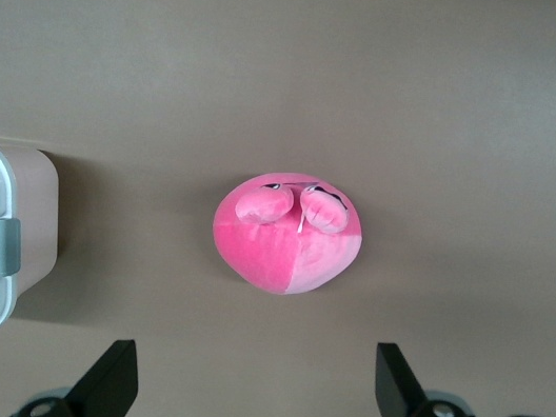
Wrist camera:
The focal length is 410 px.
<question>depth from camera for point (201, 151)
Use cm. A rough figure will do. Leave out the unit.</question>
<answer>58</answer>
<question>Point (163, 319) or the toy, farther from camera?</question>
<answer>point (163, 319)</answer>
